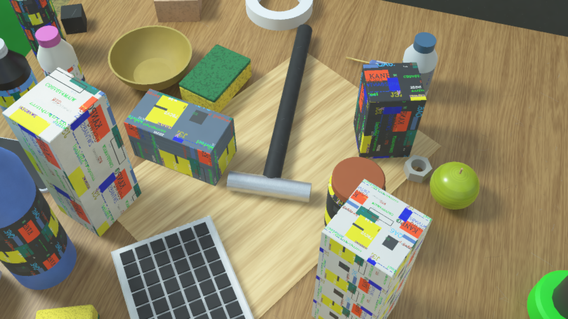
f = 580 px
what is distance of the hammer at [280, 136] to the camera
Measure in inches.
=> 31.8
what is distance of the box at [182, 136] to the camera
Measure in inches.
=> 29.4
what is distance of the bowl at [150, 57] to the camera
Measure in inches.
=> 36.5
